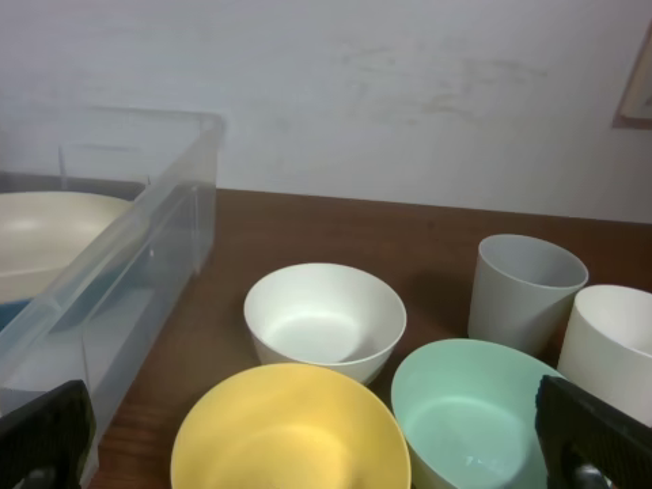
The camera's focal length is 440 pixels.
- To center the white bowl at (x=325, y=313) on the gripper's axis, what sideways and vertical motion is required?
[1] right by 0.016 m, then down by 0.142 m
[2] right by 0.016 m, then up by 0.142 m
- [1]
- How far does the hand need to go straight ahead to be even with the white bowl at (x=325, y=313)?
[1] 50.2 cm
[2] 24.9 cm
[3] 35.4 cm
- [2]
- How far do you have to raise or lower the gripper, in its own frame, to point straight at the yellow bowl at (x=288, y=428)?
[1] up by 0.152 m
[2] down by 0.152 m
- [2]
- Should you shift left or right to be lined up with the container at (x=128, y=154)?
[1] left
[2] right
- [1]
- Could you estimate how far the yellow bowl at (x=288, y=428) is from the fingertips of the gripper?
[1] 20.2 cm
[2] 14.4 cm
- [1]
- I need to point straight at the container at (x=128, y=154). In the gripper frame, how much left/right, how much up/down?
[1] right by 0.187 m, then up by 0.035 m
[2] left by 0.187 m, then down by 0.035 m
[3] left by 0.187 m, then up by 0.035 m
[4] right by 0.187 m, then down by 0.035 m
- [2]
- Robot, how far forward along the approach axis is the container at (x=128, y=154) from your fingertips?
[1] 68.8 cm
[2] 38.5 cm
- [2]
